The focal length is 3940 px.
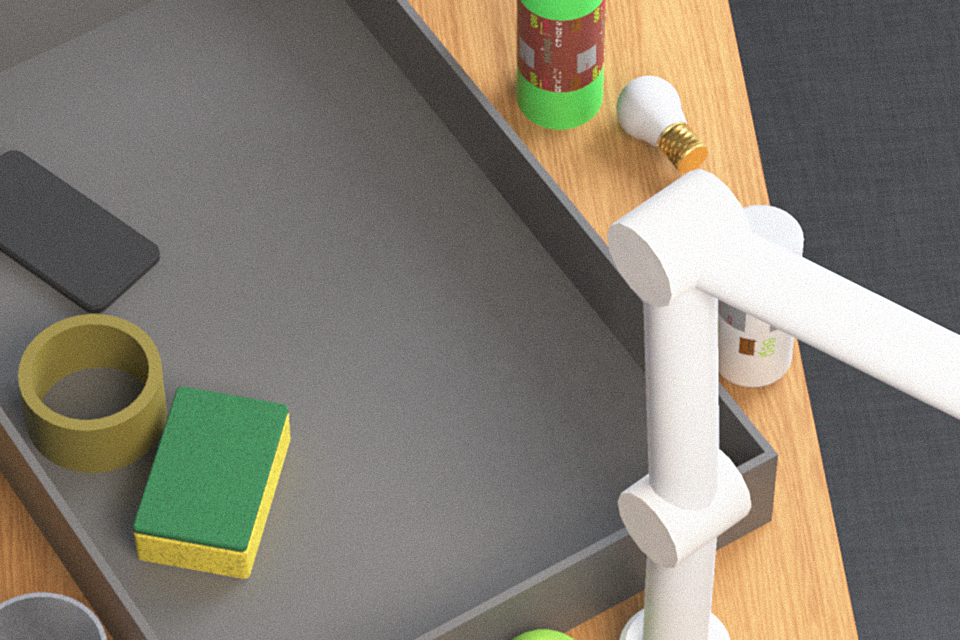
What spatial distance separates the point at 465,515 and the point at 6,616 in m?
0.311

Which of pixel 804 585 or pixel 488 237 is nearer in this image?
pixel 804 585

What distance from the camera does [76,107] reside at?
2.728 meters

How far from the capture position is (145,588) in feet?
8.181

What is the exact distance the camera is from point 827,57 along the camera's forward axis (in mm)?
3903

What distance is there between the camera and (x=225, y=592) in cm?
249.1

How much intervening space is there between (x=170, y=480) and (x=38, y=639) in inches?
5.46

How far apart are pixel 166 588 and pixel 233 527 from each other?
61mm

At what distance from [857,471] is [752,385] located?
1046mm

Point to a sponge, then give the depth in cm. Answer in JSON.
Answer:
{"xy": [212, 482], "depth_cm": 249.6}

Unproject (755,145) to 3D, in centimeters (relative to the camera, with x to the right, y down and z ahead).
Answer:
(18.9, -12.0, 270.9)

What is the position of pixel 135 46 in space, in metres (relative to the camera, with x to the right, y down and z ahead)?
(-0.241, -0.192, 2.761)

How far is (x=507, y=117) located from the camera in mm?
2725

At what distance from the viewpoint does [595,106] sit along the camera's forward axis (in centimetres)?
271.8

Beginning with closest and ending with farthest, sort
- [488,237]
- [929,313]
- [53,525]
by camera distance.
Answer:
1. [53,525]
2. [488,237]
3. [929,313]

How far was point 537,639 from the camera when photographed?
240.5 centimetres

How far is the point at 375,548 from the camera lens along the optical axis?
251.1cm
